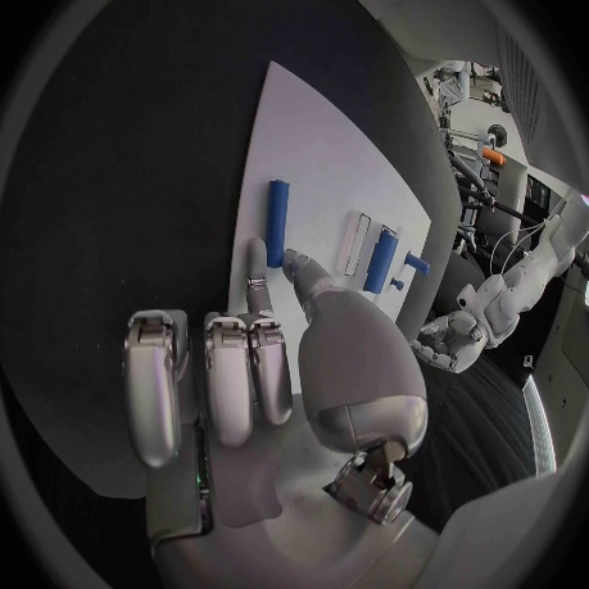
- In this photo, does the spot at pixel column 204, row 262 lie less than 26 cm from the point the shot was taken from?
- Yes
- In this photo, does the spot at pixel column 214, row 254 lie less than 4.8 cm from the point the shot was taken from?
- No
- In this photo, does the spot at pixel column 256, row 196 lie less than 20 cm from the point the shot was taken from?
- Yes
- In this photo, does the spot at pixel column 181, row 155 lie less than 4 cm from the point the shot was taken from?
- No
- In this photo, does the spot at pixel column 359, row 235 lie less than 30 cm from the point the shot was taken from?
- Yes
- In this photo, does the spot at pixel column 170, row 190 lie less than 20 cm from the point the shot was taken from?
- Yes
